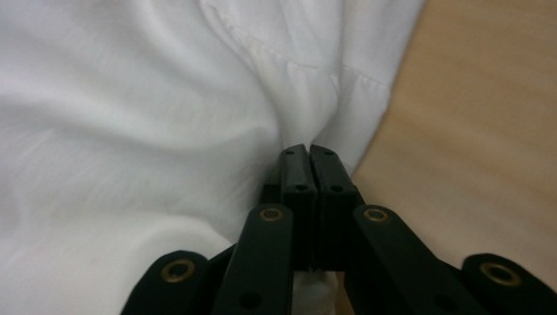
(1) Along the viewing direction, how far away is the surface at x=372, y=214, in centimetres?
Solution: Looks like 7.2 centimetres.
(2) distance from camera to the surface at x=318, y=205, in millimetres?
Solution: It's 82 millimetres away.
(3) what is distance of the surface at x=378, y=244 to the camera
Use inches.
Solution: 2.4 inches.
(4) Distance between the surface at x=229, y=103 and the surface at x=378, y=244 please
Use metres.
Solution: ~0.082 metres
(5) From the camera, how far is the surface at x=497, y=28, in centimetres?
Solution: I'd estimate 14.4 centimetres.
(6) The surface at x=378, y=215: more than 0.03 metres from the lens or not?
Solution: yes
